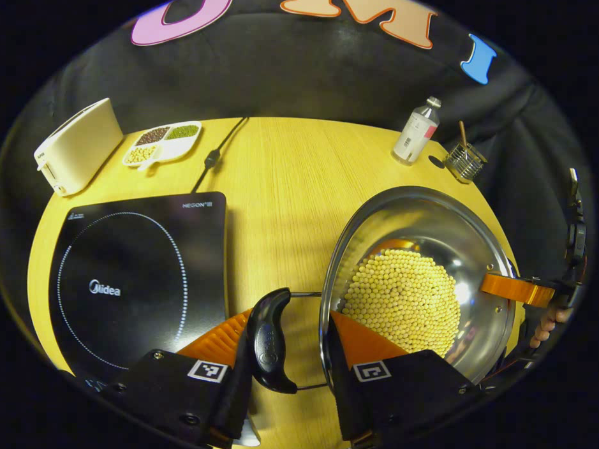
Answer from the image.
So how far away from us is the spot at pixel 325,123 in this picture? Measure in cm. About 46.0 centimetres from the camera.
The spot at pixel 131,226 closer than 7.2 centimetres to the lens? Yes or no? No
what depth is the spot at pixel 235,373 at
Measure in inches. Approximately 2.5 inches.
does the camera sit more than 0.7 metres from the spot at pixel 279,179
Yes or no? No
